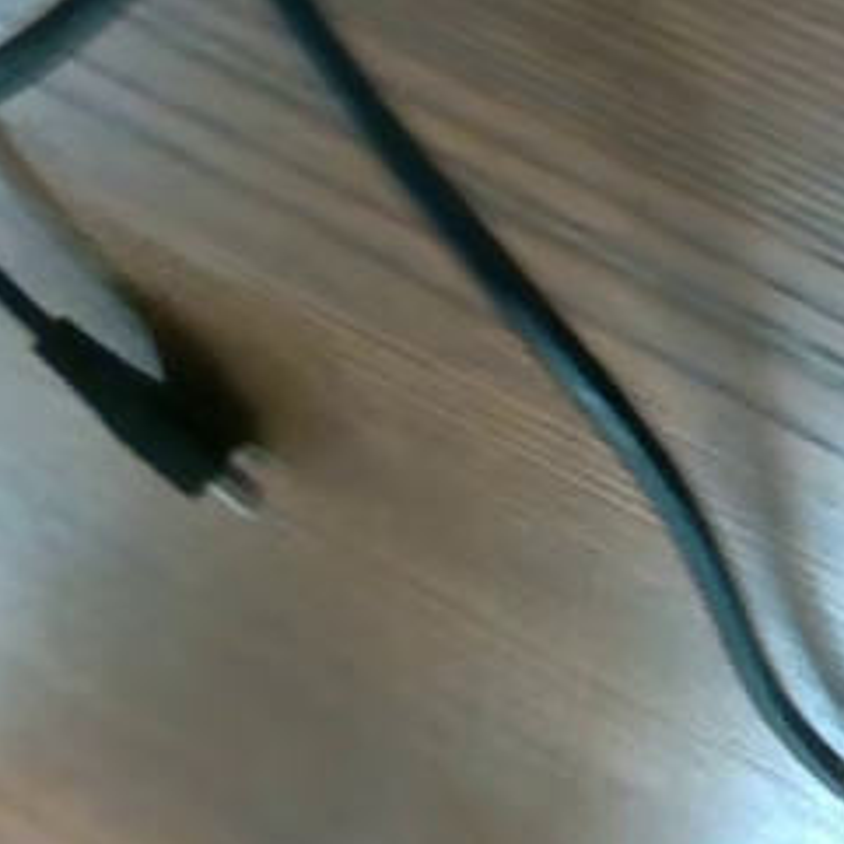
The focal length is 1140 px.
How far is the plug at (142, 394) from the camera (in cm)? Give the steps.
Actual span ≈ 5.4 cm
Opposite edges: (57, 324), (260, 490)
Apparent span = sqrt((260 - 57)^2 + (490 - 324)^2) = 262 px
Distance = focal length * actual span / apparent span = 1140 * 5.4 / 262 = 23.5 cm
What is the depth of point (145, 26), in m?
0.191
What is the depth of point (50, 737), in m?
0.325
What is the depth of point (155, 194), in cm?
20.8
